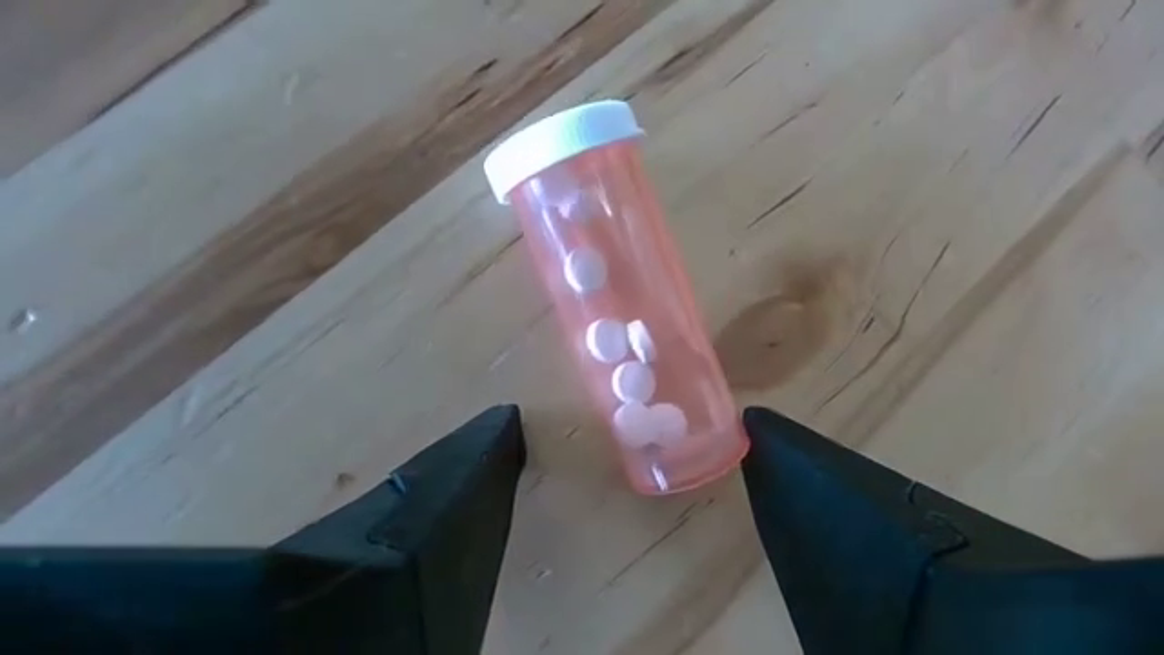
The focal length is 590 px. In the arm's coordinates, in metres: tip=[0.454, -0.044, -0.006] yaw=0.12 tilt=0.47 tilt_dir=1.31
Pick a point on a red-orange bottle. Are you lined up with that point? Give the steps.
Red-orange bottle: at (619, 337)
Where the gripper would land: (640, 435)
Offset right in the image ≈ -0.007 m
Offset up in the image ≈ 0.017 m
Image right, in the arm's axes = (cos(yaw), sin(yaw)) = (cos(0.12), sin(0.12)) = (0.993, 0.120)
Image up, in the arm's axes = (-sin(yaw), cos(yaw)) = (-0.120, 0.993)
Move = offset right × image right + offset up × image up = -0.007 × (0.993, 0.120) + 0.017 × (-0.120, 0.993) = (-0.009, 0.016) m
New position = tip + move = (0.454, -0.044) + (-0.009, 0.016) = (0.445, -0.028) m
Distance to move = √((-0.009)² + 0.016²) = 0.018 m
Lined up (within 0.02 m)? 0.018 < 0.02, so yes
